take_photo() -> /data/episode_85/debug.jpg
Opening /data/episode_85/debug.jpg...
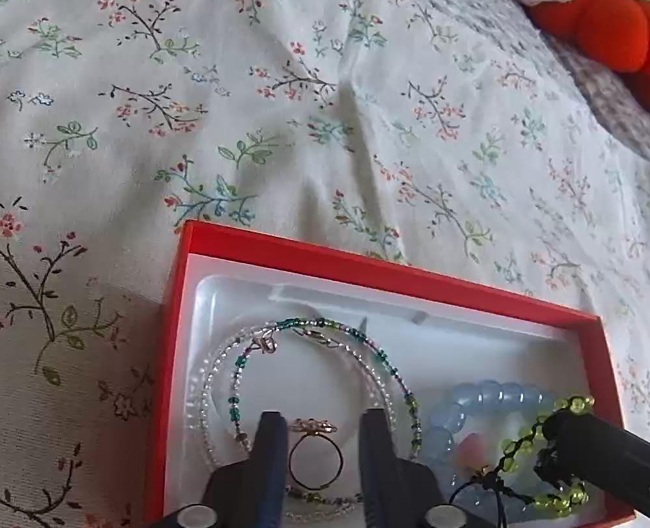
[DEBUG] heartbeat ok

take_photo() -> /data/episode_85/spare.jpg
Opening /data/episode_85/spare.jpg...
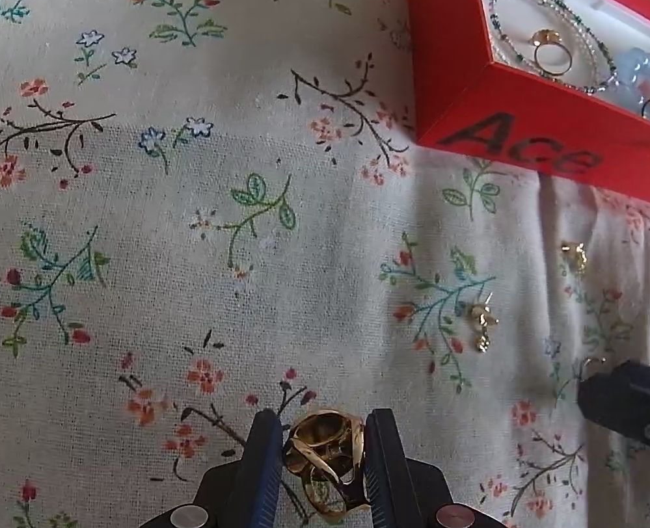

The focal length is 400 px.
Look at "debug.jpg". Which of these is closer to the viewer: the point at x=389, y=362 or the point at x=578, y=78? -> The point at x=389, y=362.
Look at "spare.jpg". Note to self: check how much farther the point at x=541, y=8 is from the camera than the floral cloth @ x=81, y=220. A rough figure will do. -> 4 cm.
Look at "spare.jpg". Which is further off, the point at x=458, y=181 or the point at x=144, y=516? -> The point at x=458, y=181.
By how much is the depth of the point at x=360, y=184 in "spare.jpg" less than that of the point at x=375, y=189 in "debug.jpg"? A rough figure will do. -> 9 cm.
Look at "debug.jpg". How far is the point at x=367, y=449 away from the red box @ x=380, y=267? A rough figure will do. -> 7 cm.
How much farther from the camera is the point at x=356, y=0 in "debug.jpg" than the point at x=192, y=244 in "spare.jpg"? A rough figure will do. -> 18 cm.
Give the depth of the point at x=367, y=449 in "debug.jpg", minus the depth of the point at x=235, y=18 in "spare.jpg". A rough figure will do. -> -7 cm.
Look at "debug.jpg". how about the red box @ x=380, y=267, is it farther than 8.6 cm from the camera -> Yes.
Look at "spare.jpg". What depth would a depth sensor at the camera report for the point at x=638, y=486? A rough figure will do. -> 16 cm.
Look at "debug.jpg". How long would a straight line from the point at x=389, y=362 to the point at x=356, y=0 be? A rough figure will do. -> 29 cm.
